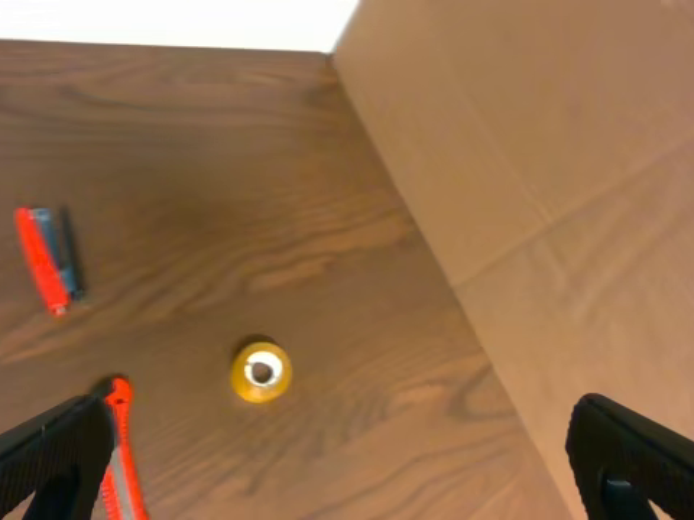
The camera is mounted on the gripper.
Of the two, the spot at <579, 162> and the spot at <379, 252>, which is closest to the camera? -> spot at <579, 162>
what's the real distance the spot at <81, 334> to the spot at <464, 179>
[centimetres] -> 45.2
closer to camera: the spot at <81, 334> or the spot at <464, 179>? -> spot at <81, 334>
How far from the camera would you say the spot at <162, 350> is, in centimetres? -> 42.9
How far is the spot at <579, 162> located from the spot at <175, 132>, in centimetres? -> 44.1
